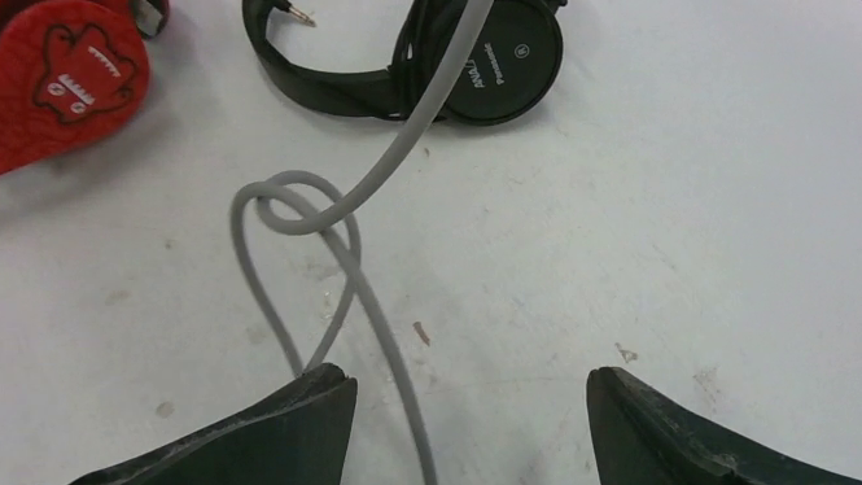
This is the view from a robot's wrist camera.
If the red-and-black headset at column 42, row 65 slid straight away from the gripper, which way would it move across this image, right or left?
left

In the camera image, the red-and-black headset at column 42, row 65 is present on which side of the small black headphones at column 512, row 68: right or left?
left

